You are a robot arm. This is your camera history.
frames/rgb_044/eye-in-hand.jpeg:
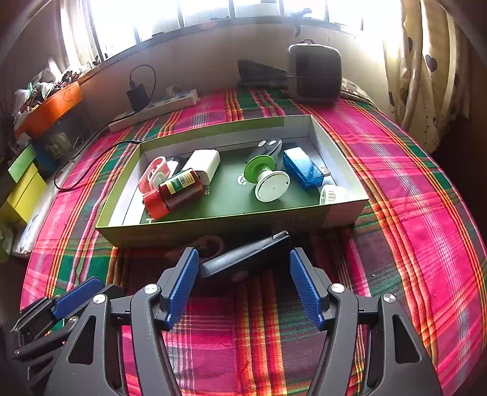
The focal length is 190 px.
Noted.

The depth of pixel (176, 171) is 21.8 centimeters.
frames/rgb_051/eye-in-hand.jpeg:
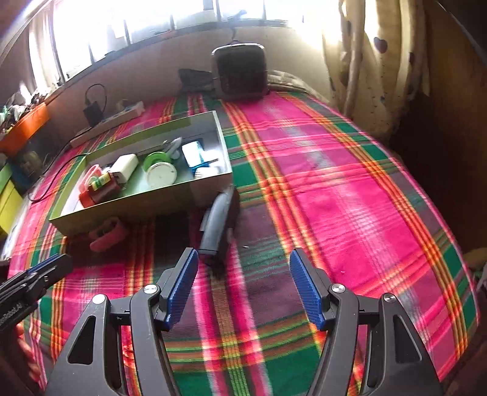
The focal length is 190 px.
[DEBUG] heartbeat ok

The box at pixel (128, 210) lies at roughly 16.1 centimeters from the camera.
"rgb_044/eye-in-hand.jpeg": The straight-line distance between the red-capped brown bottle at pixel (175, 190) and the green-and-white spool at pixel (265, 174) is 8.2 centimeters.
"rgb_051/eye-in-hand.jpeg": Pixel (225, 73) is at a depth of 32.0 centimeters.
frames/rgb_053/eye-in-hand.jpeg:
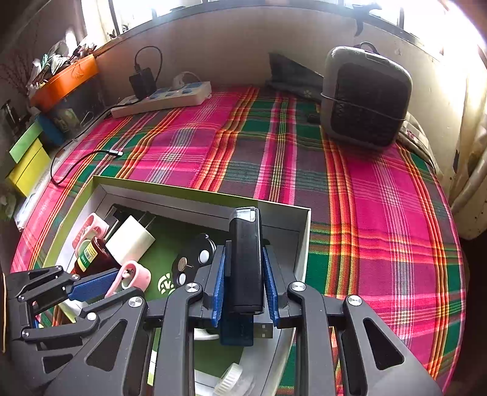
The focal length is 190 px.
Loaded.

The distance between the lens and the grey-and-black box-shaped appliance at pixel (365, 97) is 15.7 centimeters.
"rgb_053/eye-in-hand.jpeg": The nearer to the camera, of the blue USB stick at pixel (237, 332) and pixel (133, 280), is the blue USB stick at pixel (237, 332).
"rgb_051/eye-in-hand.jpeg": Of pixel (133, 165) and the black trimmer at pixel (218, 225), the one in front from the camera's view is the black trimmer at pixel (218, 225).
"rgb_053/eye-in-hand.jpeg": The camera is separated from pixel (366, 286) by 12.0 centimeters.
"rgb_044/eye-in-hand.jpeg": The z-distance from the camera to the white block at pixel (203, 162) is 19.4 centimeters.
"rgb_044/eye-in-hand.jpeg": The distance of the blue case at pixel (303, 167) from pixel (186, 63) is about 46.9 centimeters.
